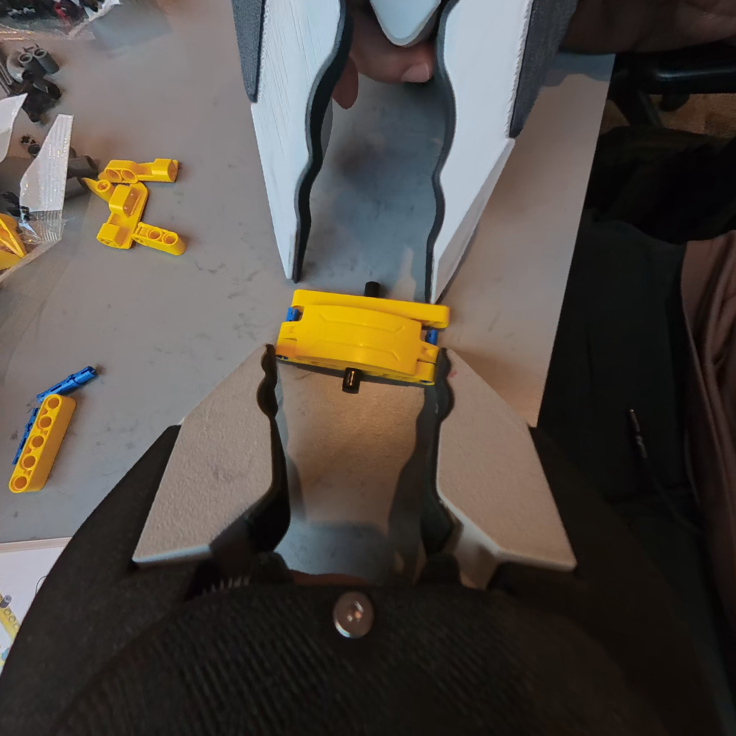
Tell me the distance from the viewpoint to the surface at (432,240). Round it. Approx. 14 cm.
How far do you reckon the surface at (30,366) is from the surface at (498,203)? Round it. Approx. 24 cm.
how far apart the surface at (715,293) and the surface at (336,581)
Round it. Approx. 31 cm.
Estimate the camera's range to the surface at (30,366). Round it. Approx. 15 cm.
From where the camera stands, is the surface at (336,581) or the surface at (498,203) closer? The surface at (336,581).
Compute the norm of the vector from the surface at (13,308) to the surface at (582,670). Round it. Approx. 23 cm.
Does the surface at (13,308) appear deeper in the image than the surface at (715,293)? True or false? False.
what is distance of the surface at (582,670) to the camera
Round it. Approx. 4 cm.
